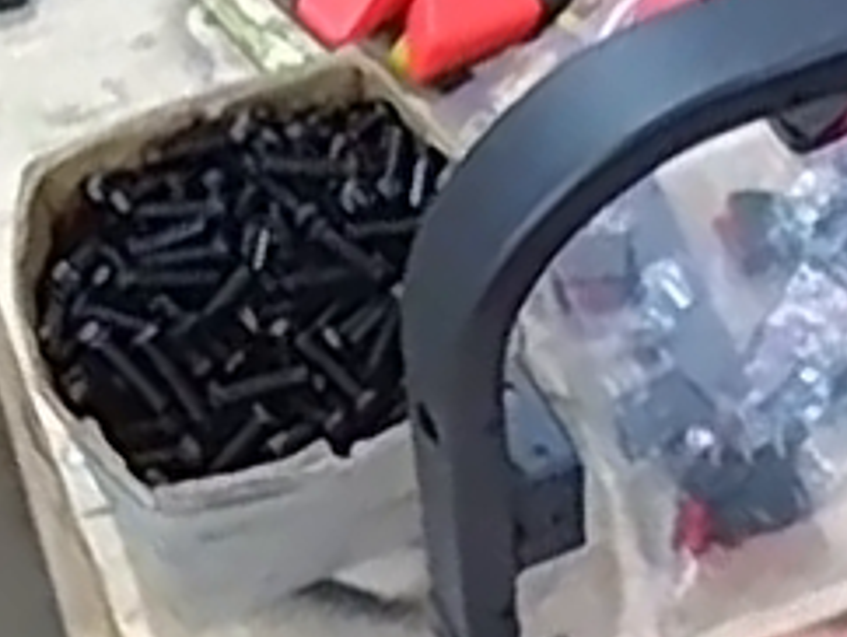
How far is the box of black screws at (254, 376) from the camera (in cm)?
68.8
